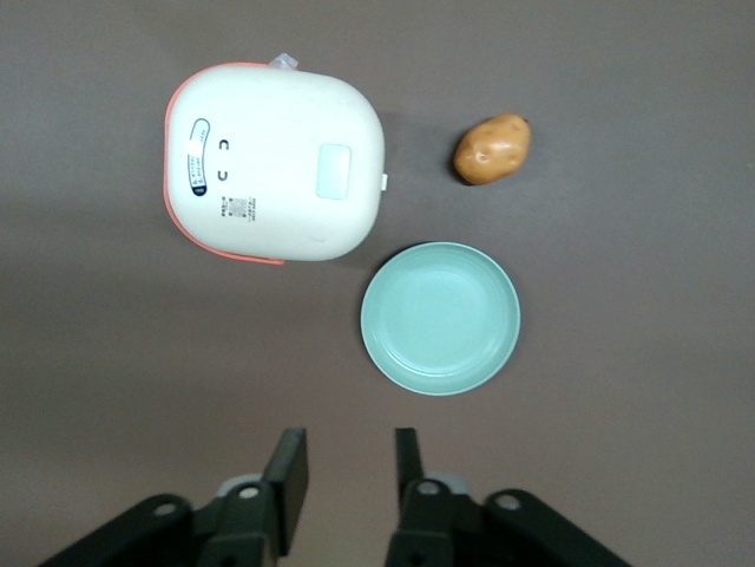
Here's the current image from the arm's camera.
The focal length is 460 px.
To photograph it on a seamless paper sweep, which of the button near (334,165) or the mint-green plate near (441,318) would need the shorter sheet?
The button
Holding which one near the lens would still let the robot see more of the scene, the button near (334,165) or the mint-green plate near (441,318)?
The button
